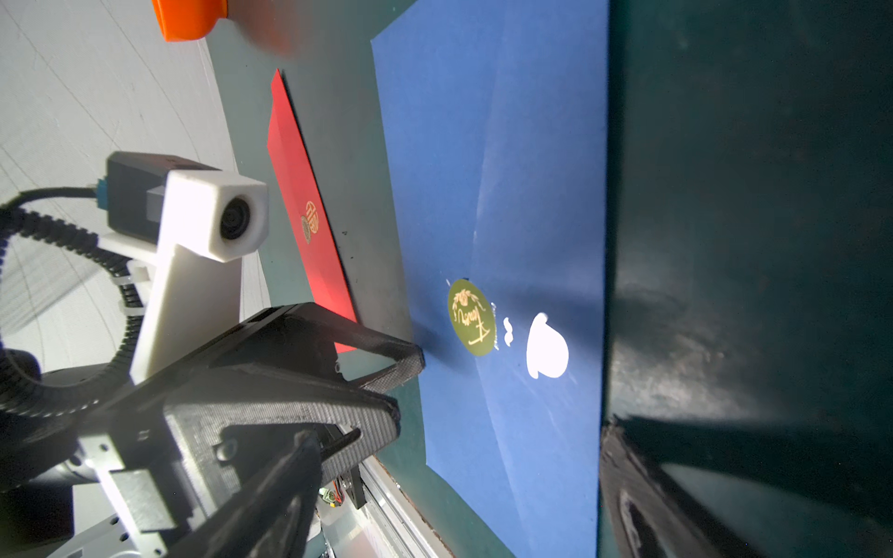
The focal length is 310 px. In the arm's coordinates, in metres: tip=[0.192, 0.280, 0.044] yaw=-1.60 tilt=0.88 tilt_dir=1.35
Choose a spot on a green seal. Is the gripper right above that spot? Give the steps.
Green seal: at (472, 318)
Spot straight below the gripper: (530, 399)
Offset right in the picture: about -0.031 m
Offset up in the picture: about 0.020 m
Picture right, in the arm's axes = (cos(yaw), sin(yaw)) = (cos(-1.60), sin(-1.60)) = (-0.029, -1.000)
Picture up, in the arm's axes = (-sin(yaw), cos(yaw)) = (1.000, -0.029)
Move = offset right * picture right + offset up * picture up = -0.031 * (-0.029, -1.000) + 0.020 * (1.000, -0.029) = (0.021, 0.030) m
New position = tip + move = (0.192, 0.280) + (0.021, 0.030) = (0.213, 0.310) m
Distance to move = sqrt(0.021^2 + 0.030^2) = 0.037 m
Lined up (within 0.02 m)? 0.037 >= 0.02, so no
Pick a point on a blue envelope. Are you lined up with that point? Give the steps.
Blue envelope: at (491, 72)
Spot straight below the gripper: (530, 399)
Offset right in the picture: about -0.022 m
Offset up in the picture: about 0.103 m
Picture right, in the arm's axes = (cos(yaw), sin(yaw)) = (cos(-1.60), sin(-1.60)) = (-0.029, -1.000)
Picture up, in the arm's axes = (-sin(yaw), cos(yaw)) = (1.000, -0.029)
Move = offset right * picture right + offset up * picture up = -0.022 * (-0.029, -1.000) + 0.103 * (1.000, -0.029) = (0.104, 0.019) m
New position = tip + move = (0.192, 0.280) + (0.104, 0.019) = (0.296, 0.299) m
Distance to move = sqrt(0.104^2 + 0.019^2) = 0.106 m
Lined up (within 0.02 m)? 0.106 >= 0.02, so no
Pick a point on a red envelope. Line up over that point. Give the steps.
Red envelope: at (286, 149)
Spot straight below the gripper: (530, 399)
Offset right in the picture: about -0.271 m
Offset up in the picture: about 0.089 m
Picture right, in the arm's axes = (cos(yaw), sin(yaw)) = (cos(-1.60), sin(-1.60)) = (-0.029, -1.000)
Picture up, in the arm's axes = (-sin(yaw), cos(yaw)) = (1.000, -0.029)
Move = offset right * picture right + offset up * picture up = -0.271 * (-0.029, -1.000) + 0.089 * (1.000, -0.029) = (0.097, 0.268) m
New position = tip + move = (0.192, 0.280) + (0.097, 0.268) = (0.289, 0.548) m
Distance to move = sqrt(0.097^2 + 0.268^2) = 0.285 m
Lined up already (within 0.02 m)? 0.285 >= 0.02, so no
